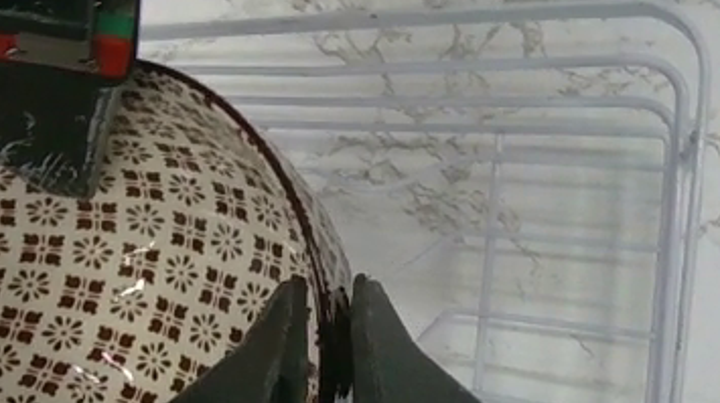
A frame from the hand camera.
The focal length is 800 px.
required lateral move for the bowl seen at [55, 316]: left
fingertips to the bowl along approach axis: 1 inch
